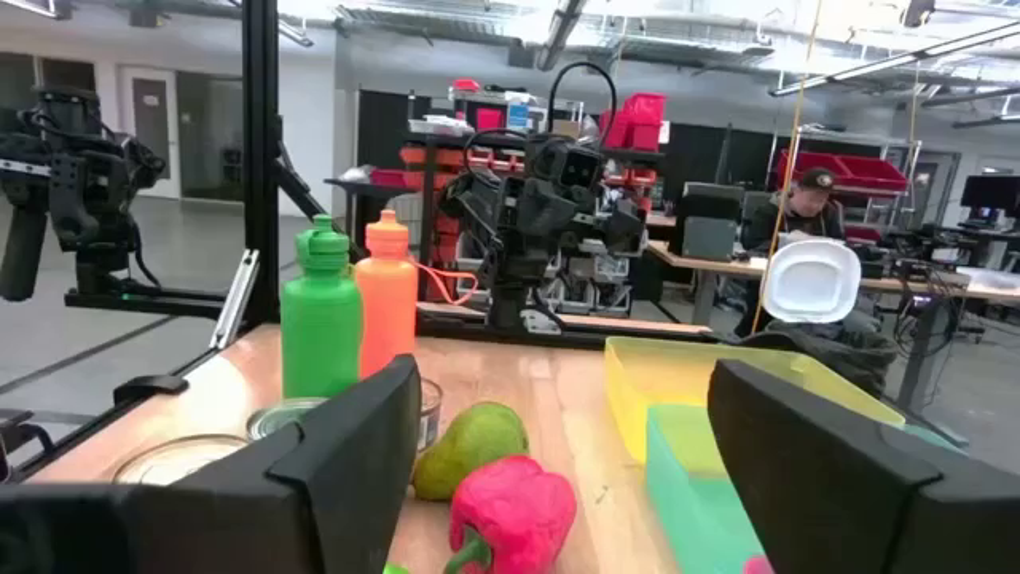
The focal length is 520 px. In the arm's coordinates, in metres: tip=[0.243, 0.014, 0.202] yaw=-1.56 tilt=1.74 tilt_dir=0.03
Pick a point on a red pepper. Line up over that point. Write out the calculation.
Red pepper: at (510, 511)
Spot straight below the gripper: below the image
Offset right in the image ≈ 0.000 m
Offset up in the image ≈ 0.171 m
Image right, in the arm's axes = (cos(yaw), sin(yaw)) = (cos(-1.56), sin(-1.56)) = (0.011, -1.000)
Image up, in the arm's axes = (-sin(yaw), cos(yaw)) = (1.000, 0.011)
Move = offset right × image right + offset up × image up = 0.000 × (0.011, -1.000) + 0.171 × (1.000, 0.011) = (0.171, 0.002) m
Goal = tip + move = (0.243, 0.014) + (0.171, 0.002) = (0.414, 0.016) m
Distance to move = √(0.171² + 0.002²) = 0.171 m
Lined up to begin with (within 0.02 m)? 0.171 ≥ 0.02, so no
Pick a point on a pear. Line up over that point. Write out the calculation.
Pear: at (470, 447)
Spot straight below the gripper: below the image
Offset right in the image ≈ -0.029 m
Offset up in the image ≈ 0.248 m
Image right, in the arm's axes = (cos(yaw), sin(yaw)) = (cos(-1.56), sin(-1.56)) = (0.011, -1.000)
Image up, in the arm's axes = (-sin(yaw), cos(yaw)) = (1.000, 0.011)
Move = offset right × image right + offset up × image up = -0.029 × (0.011, -1.000) + 0.248 × (1.000, 0.011) = (0.248, 0.032) m
Goal = tip + move = (0.243, 0.014) + (0.248, 0.032) = (0.491, 0.046) m
Distance to move = √(0.248² + 0.032²) = 0.250 m
Lined up to begin with (within 0.02 m)? 0.250 ≥ 0.02, so no
